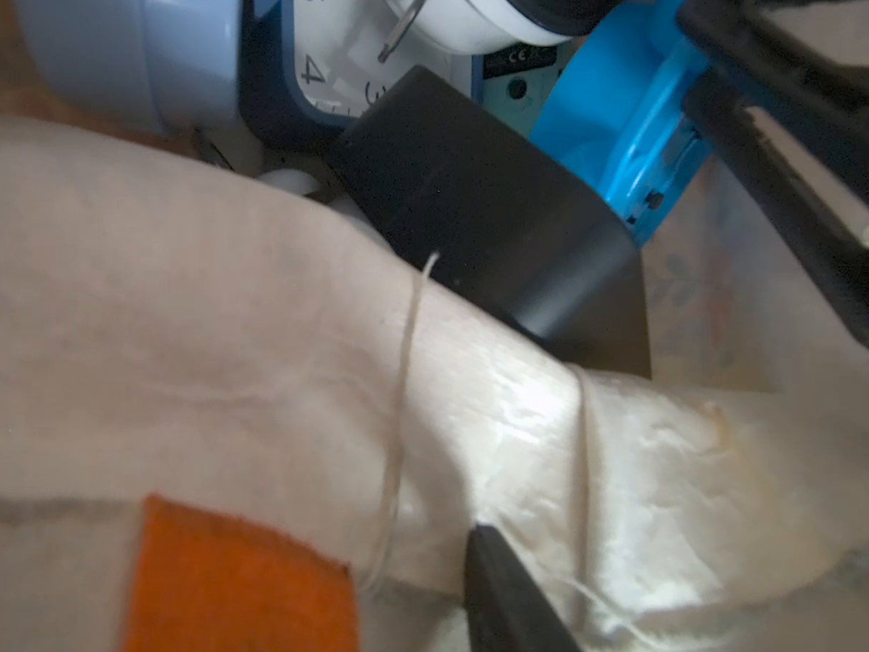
Q1. Comparing closeness to the camera, which of these claims is accurate: the orange strap at column 233, row 602 is nearer or the black-framed clock at column 323, row 5 is nearer?
A1. The orange strap is nearer

Q2. If the orange strap at column 233, row 602 were shoved to the left across the picture, would it head toward the edge or the middle?
A2. The edge

Q3. Suppose the image is mirrored across its vertical midline. Is the orange strap at column 233, row 602 then right or left of centre?
A3. Right

